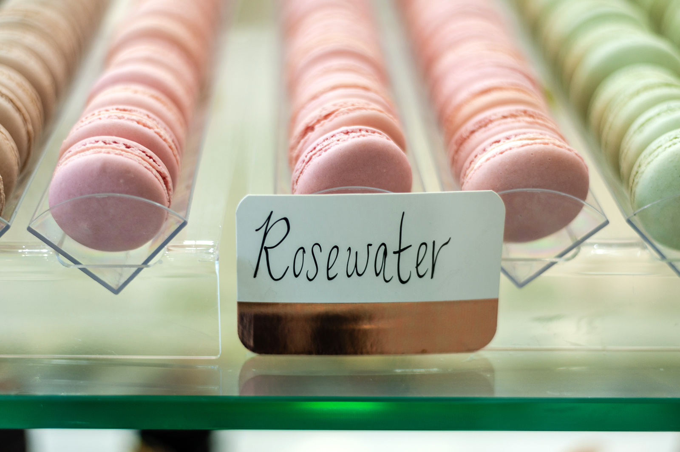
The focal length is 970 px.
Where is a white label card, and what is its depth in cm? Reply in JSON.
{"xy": [369, 246], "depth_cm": 31.0}
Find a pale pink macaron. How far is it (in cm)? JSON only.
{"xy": [530, 174], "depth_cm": 32.9}
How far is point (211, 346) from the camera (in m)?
0.326
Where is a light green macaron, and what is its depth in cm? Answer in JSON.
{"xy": [590, 43], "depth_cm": 43.7}
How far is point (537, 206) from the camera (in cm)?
32.3
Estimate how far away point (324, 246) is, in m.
0.309
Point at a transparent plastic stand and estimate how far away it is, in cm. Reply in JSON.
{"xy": [103, 260], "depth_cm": 32.0}
